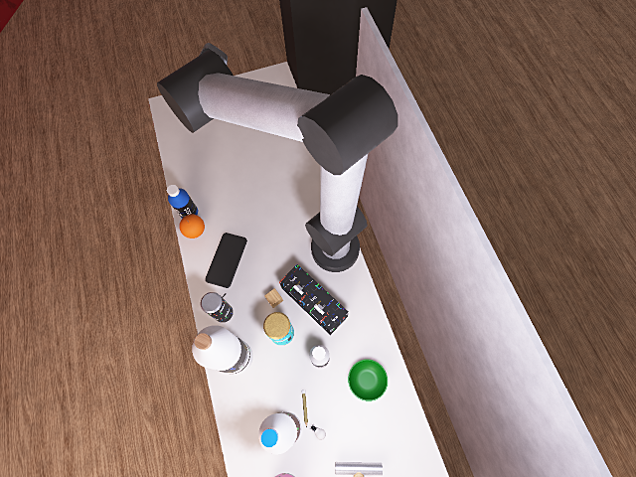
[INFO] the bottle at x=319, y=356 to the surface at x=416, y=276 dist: 3 ft.
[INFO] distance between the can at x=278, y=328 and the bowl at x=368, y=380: 1 ft.
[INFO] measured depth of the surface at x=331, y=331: 3 ft.
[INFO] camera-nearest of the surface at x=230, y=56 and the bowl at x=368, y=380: The bowl at x=368, y=380.
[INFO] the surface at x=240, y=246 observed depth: 4 ft.
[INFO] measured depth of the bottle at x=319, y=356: 3 ft.
